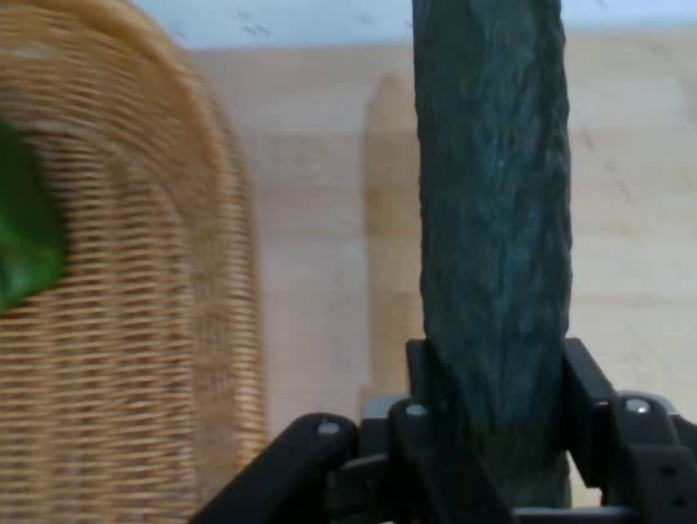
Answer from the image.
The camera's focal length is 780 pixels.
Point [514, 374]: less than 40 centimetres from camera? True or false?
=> true
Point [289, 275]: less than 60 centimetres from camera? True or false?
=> true
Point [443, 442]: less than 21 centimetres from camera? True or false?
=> true
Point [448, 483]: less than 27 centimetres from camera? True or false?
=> true
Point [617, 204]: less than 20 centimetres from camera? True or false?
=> false
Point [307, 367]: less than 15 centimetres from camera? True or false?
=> false
